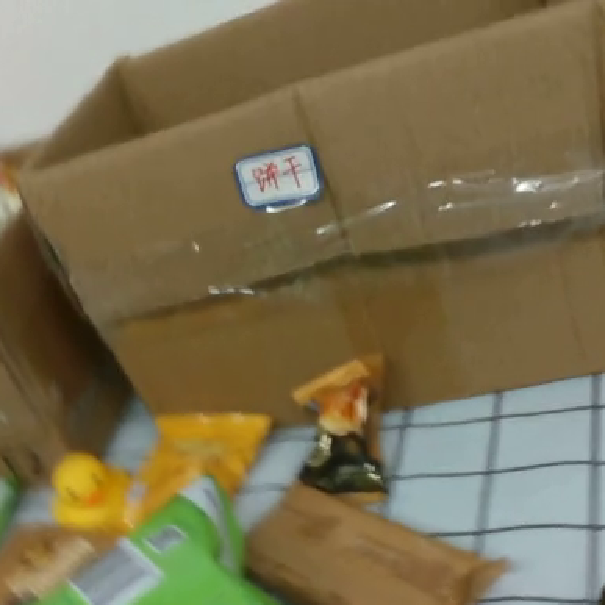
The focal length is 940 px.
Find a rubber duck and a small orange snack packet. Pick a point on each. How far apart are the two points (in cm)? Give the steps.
Rubber duck: pixel (89, 501), depth ≈ 50.1 cm
Small orange snack packet: pixel (343, 468), depth ≈ 47.0 cm
Difference across the image ≈ 13.3 cm
Depth difference = 50.1 − 47.0 = 3.1 cm
Total distance = √(difference across the image² + depth difference²) = √(13.3² + 3.1²) = 13.7 cm
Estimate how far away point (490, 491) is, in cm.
44.6
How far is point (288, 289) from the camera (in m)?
0.463
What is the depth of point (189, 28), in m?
0.580
